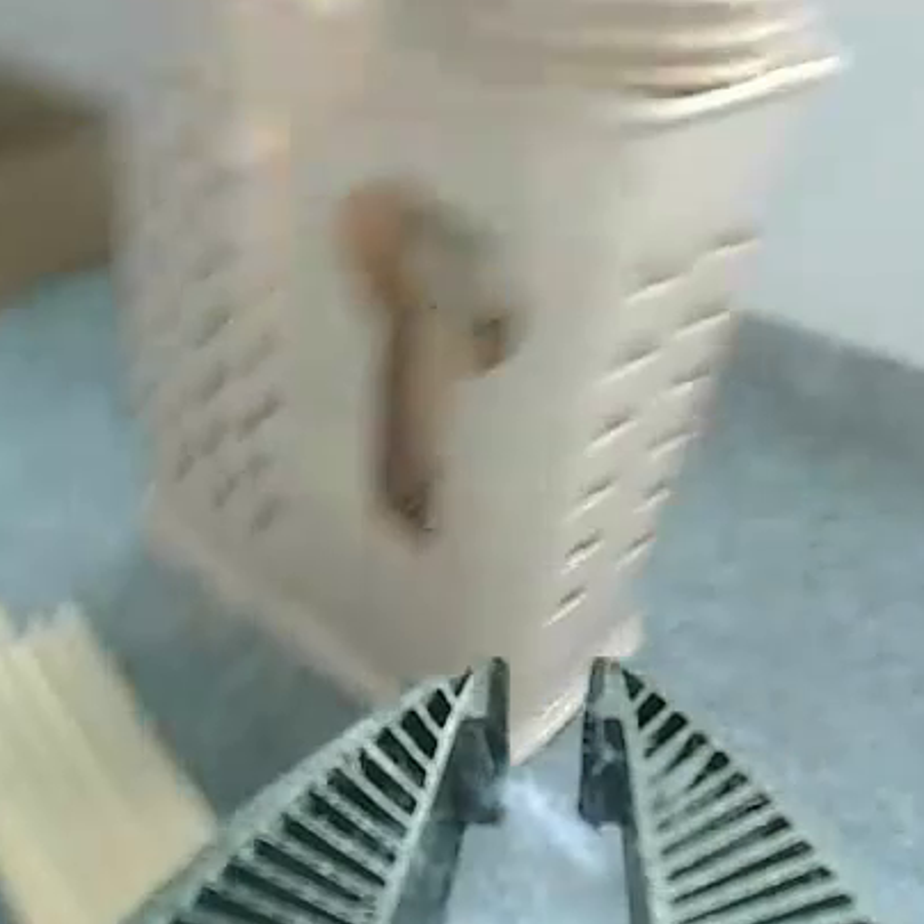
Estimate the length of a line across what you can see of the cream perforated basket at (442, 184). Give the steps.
Physical size ≈ 14.3 cm
Opposite edges: (133, 347), (723, 347)
Apparent size = 723 - 133 = 590 px
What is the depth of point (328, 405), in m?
0.219
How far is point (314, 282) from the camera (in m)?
0.203
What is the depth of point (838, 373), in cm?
44.5
